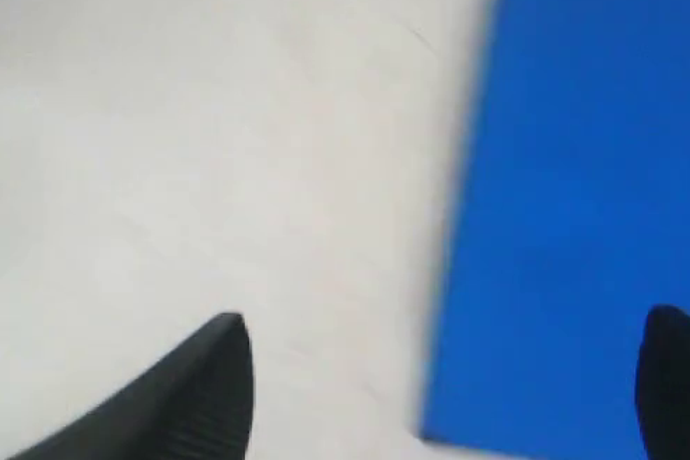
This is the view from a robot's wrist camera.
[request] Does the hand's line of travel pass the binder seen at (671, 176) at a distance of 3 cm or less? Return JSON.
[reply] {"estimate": false}
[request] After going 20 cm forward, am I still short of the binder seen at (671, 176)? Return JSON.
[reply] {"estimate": false}
